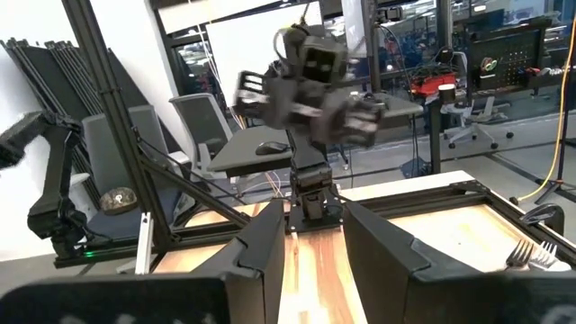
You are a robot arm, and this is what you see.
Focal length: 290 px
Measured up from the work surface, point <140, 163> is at 215 mm.
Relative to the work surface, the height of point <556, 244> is 17 mm.
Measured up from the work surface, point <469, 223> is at 0 mm.
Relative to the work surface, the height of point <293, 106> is 310 mm.
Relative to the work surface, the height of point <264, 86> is 336 mm.
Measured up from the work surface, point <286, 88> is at 330 mm.
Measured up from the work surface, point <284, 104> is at 314 mm.
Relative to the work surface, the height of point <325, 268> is 0 mm.
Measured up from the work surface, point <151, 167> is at 201 mm.
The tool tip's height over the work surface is 311 mm.
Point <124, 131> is 285 mm above the work surface.
